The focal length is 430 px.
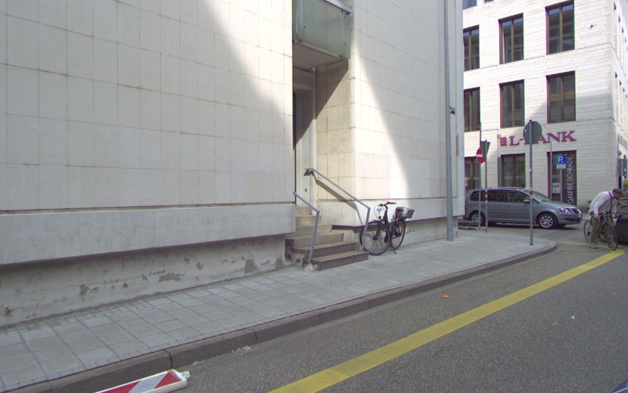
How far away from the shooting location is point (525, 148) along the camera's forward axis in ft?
83.8

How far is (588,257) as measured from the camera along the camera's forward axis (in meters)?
10.1

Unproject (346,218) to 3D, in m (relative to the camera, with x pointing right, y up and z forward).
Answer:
(0.68, -0.46, 9.41)

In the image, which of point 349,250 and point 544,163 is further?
point 544,163

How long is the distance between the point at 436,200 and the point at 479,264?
346cm

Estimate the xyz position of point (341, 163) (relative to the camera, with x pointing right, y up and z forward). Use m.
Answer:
(0.59, 0.68, 9.48)

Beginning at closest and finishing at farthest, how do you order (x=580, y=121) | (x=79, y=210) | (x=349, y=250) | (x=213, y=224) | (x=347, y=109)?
(x=79, y=210) < (x=213, y=224) < (x=349, y=250) < (x=347, y=109) < (x=580, y=121)

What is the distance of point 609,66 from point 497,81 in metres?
5.25

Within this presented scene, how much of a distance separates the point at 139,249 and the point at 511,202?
16.8 m

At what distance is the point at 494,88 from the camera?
2661cm

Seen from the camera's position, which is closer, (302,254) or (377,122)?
(302,254)

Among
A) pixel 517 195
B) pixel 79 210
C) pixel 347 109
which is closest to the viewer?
pixel 79 210

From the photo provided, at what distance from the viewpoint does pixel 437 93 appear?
1223 cm

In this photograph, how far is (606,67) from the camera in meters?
23.3

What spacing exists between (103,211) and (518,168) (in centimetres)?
3073

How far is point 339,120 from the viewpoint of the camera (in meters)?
9.47

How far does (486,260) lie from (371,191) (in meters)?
2.67

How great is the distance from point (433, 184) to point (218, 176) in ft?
24.0

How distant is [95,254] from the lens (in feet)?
16.6

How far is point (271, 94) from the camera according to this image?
23.8 feet

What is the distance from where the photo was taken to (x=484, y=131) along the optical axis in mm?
27005

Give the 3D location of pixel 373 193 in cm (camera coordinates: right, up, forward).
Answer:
(131, 6, 976)
